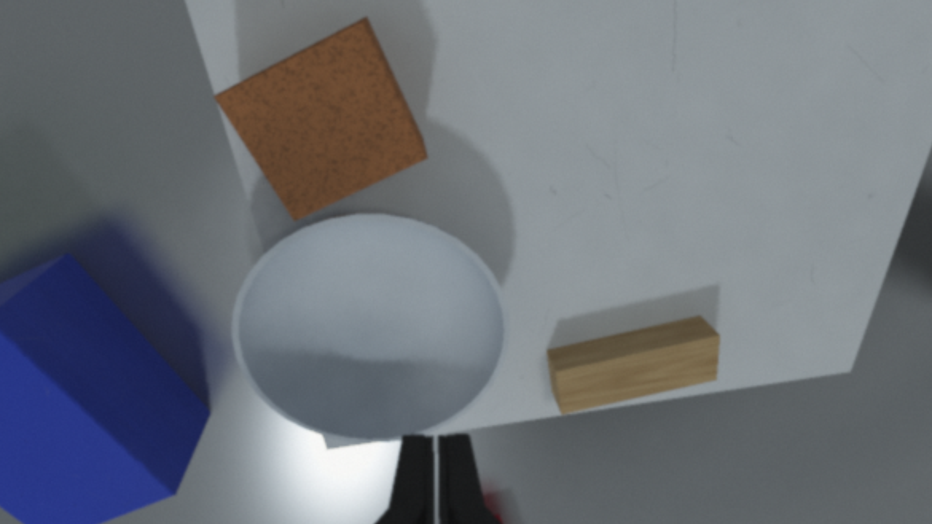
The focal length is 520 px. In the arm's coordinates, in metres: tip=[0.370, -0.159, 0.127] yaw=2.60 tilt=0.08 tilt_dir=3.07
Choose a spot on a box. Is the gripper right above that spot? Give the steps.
Box: pixel (325, 120)
Where the gripper would land: (413, 240)
Gap right in the image ≈ -0.032 m
Gap up in the image ≈ 0.061 m
Image right, in the arm's axes = (cos(yaw), sin(yaw)) = (cos(2.60), sin(2.60)) = (-0.857, 0.516)
Image up, in the arm's axes = (-sin(yaw), cos(yaw)) = (-0.516, -0.857)
Move = gap right * image right + gap up * image up = -0.032 * (-0.857, 0.516) + 0.061 * (-0.516, -0.857) = (-0.004, -0.069) m
Target = tip + move = (0.370, -0.159) + (-0.004, -0.069) = (0.366, -0.228) m
Distance to move = sqrt((-0.004)^2 + (-0.069)^2) = 0.069 m
Lined up (within 0.02 m)? 0.069 >= 0.02, so no
